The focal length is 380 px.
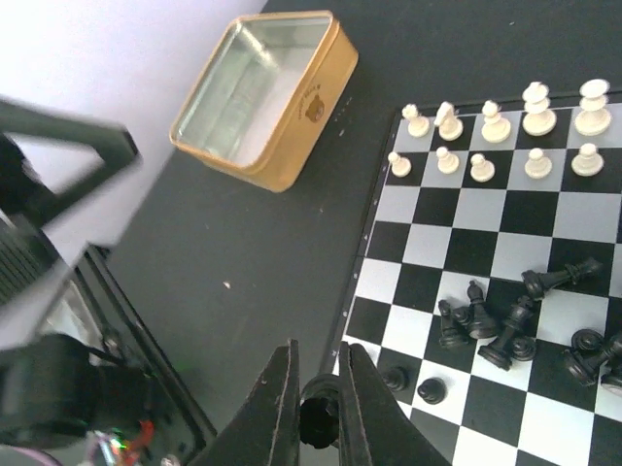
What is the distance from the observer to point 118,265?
554 mm

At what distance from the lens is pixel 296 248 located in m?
0.372

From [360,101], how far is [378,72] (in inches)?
1.40

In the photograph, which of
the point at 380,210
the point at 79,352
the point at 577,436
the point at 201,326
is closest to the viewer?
the point at 577,436

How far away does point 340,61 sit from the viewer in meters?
0.393

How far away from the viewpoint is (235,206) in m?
0.447

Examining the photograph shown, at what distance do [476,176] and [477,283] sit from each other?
0.078 m

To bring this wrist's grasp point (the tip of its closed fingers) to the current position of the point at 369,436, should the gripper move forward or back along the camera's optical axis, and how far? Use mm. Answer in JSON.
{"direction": "back", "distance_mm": 41}

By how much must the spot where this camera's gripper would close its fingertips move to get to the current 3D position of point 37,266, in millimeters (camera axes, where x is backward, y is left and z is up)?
(-11, 79, 24)

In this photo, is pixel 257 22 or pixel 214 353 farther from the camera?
pixel 257 22

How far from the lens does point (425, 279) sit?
0.903 feet

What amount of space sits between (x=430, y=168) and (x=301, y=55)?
260 mm

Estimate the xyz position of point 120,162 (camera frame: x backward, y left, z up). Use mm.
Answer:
(-153, 75, 29)

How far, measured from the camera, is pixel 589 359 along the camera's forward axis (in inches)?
7.78

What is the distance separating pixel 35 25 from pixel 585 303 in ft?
2.071

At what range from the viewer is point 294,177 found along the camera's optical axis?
402 millimetres

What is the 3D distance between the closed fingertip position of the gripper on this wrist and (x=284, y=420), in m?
0.036

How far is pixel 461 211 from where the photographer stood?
10.90 inches

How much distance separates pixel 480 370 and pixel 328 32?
324 mm

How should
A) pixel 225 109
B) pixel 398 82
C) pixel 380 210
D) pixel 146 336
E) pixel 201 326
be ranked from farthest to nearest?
1. pixel 225 109
2. pixel 146 336
3. pixel 201 326
4. pixel 398 82
5. pixel 380 210

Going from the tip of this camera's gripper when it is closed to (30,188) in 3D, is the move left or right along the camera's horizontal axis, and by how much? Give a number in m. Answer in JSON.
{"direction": "left", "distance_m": 0.124}

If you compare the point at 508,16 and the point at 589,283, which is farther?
the point at 508,16

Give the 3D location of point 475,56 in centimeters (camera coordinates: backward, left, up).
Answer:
(-33.2, -14.9, 15.6)

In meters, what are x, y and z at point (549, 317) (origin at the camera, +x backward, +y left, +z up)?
(-0.225, -0.145, -0.050)

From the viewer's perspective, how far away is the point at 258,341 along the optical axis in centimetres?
36.1

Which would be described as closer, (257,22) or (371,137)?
(371,137)

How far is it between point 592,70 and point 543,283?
172 millimetres
